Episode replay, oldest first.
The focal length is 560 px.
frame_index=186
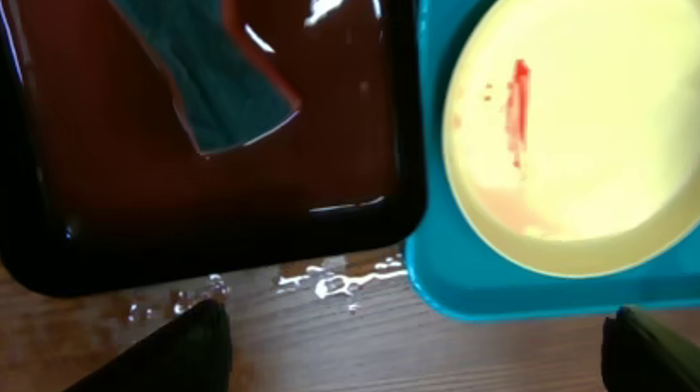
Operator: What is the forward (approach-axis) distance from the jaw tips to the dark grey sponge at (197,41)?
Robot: ~161mm
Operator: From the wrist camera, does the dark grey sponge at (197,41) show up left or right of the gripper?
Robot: Left
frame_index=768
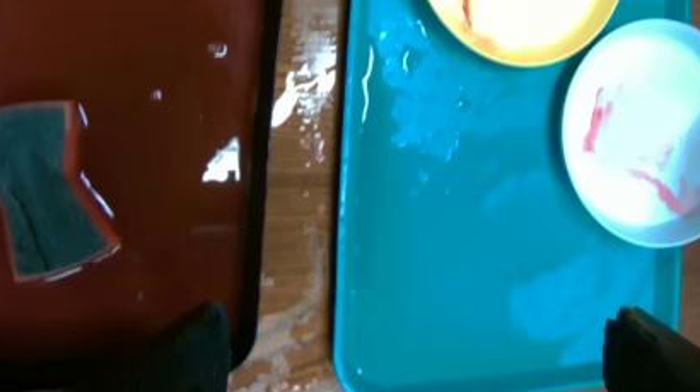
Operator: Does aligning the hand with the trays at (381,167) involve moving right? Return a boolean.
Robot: False
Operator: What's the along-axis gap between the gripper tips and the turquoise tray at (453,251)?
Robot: ~262mm
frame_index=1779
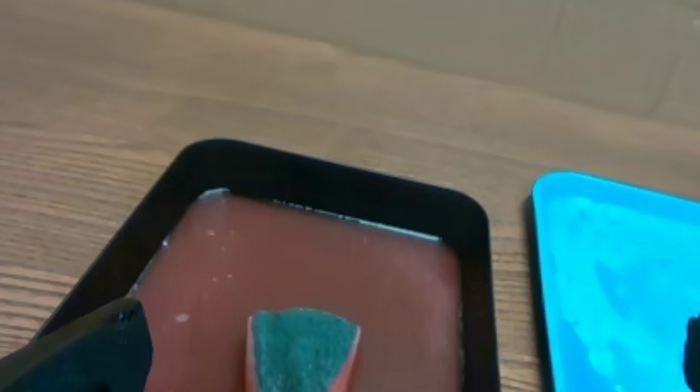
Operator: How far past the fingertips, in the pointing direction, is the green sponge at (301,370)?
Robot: ~97mm
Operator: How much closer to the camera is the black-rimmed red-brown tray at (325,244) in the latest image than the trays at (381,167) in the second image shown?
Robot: 58mm
